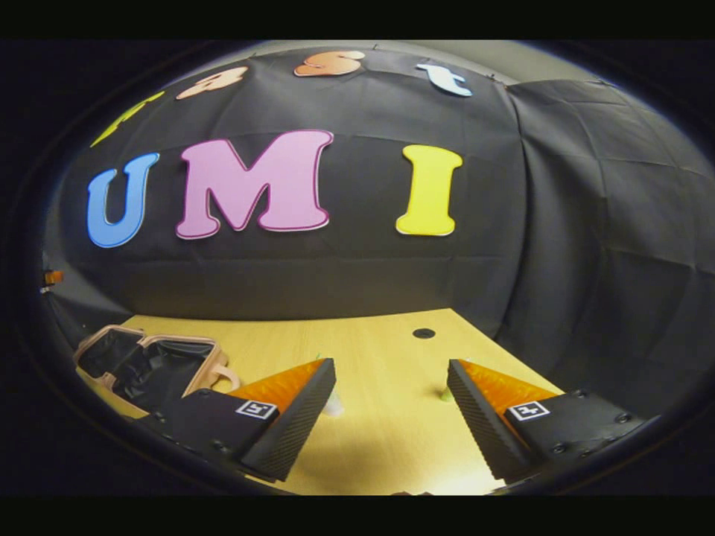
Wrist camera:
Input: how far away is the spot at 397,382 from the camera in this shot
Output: I'd estimate 34.0cm.
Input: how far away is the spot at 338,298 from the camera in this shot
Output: I'd estimate 56.0cm.
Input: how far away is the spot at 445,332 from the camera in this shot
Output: I'd estimate 49.7cm.
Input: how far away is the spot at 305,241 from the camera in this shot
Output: I'd estimate 48.5cm.
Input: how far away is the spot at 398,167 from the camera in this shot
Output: I'd estimate 44.4cm.
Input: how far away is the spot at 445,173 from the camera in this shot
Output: I'd estimate 46.2cm.
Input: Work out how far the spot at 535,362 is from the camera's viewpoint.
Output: It's about 55.4cm away.
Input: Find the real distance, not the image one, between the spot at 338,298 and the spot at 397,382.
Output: The distance is about 28.4cm.
